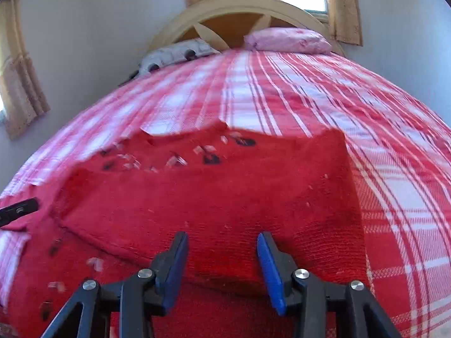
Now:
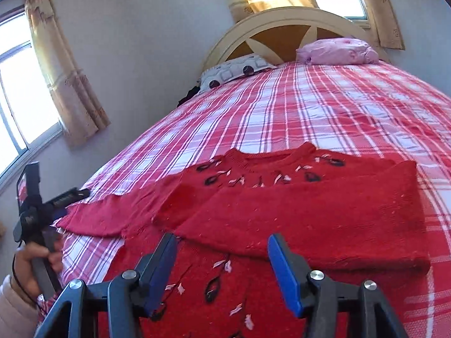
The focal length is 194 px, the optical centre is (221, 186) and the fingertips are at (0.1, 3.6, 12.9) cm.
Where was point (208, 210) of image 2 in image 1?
[94, 198]
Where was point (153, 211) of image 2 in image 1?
[53, 201]
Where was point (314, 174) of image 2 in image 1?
[214, 155]
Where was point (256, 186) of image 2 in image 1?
[147, 169]
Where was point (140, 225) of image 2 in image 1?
[41, 216]
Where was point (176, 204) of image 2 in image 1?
[68, 192]
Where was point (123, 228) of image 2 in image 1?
[29, 220]
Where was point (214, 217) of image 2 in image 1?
[97, 206]
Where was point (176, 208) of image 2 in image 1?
[67, 197]
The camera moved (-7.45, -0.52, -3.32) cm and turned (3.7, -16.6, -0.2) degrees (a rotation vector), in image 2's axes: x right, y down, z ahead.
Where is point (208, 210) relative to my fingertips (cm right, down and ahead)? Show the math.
In image 1: (94, 198)
Lens distortion: too large to triangulate
Estimated depth ≈ 27.4 cm
Right of the camera = (x - centre x) · depth / focal length = (208 - 221) · 27.4 / 194 = -1.8 cm
Down from the camera = (y - centre y) · depth / focal length = (210 - 186) · 27.4 / 194 = 3.4 cm
From the fingertips = (right, down, depth) - fingertips = (-1.8, 3.4, 27.4) - (0.1, 3.6, 12.9) = (-1.9, -0.2, 14.5) cm
Would closing now pinch that exact spot? no
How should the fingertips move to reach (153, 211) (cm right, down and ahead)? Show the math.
In image 1: (53, 201)
Lens distortion: too large to triangulate
Estimated depth ≈ 31.7 cm
Right of the camera ≈ -11.7 cm
Down from the camera ≈ 4.4 cm
From the fingertips = (right, down, depth) - fingertips = (-11.7, 4.4, 31.7) - (0.1, 3.6, 12.9) = (-11.8, 0.8, 18.8) cm
Would closing now pinch that exact spot? no
